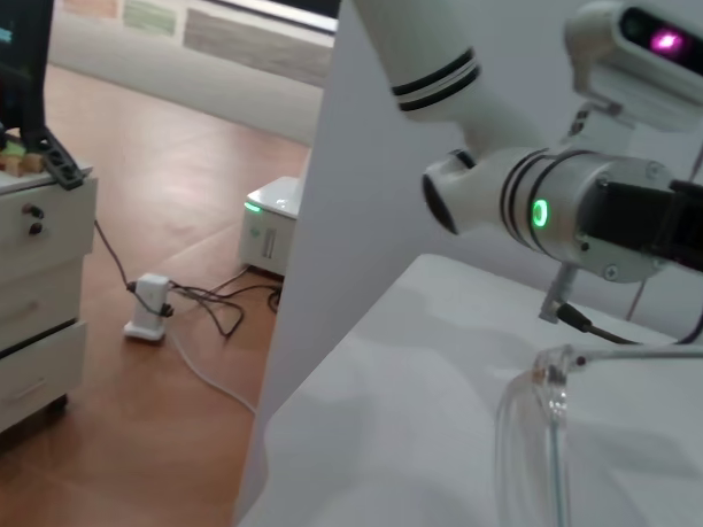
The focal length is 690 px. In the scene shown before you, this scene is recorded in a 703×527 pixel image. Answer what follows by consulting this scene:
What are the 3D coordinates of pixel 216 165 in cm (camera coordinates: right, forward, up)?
(-59.6, 307.8, 43.2)

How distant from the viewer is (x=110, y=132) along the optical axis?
3090mm

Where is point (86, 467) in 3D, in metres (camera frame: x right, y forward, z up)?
(-0.496, 1.317, -0.383)

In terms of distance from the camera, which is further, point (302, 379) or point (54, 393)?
point (54, 393)

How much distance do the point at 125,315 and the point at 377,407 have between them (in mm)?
1495

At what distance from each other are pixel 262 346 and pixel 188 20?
4.01 m

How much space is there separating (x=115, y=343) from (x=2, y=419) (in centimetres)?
42.3

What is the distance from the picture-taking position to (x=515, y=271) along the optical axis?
0.76m

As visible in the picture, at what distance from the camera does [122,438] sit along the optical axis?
141.4 cm

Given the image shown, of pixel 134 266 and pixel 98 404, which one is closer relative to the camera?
pixel 98 404

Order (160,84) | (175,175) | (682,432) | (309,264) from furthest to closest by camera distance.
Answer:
(160,84) > (175,175) > (309,264) > (682,432)

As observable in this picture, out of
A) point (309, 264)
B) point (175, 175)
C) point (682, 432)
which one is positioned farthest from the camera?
point (175, 175)

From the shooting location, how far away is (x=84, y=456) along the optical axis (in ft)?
4.41

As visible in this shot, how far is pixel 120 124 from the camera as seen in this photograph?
3225mm

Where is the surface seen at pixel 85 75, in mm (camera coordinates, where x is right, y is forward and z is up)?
(-1487, 3933, 1055)

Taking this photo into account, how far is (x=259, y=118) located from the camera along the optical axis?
3.96m

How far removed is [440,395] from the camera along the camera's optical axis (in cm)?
49.6

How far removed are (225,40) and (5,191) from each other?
4.43 m

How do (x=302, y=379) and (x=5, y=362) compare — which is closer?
(x=302, y=379)

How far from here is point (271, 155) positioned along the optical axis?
3454mm

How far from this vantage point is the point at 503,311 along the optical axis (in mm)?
661

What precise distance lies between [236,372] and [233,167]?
158.5 cm

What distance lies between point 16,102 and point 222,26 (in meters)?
4.49
